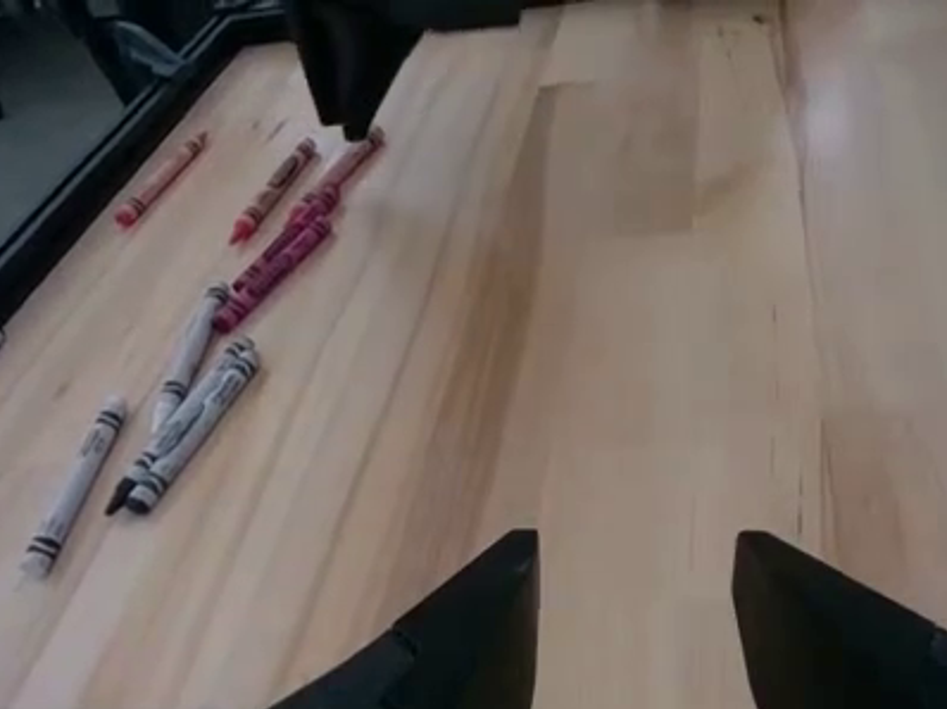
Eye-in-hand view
**Counting pixel rows from the top of the image, which of the maroon crayon @ (272, 274) or the magenta crayon @ (303, 155) has the higher row index?**
the maroon crayon

**To reach the magenta crayon @ (303, 155) from the image centre, should the gripper move away from or towards the image's right edge?**
away from

**To back away from the maroon crayon @ (272, 274), should the gripper move toward the right or left side of the image?**
right

**Measuring distance in pixels from the image's bottom edge, which of the maroon crayon @ (272, 274) or the magenta crayon @ (303, 155) is farther?**
the magenta crayon

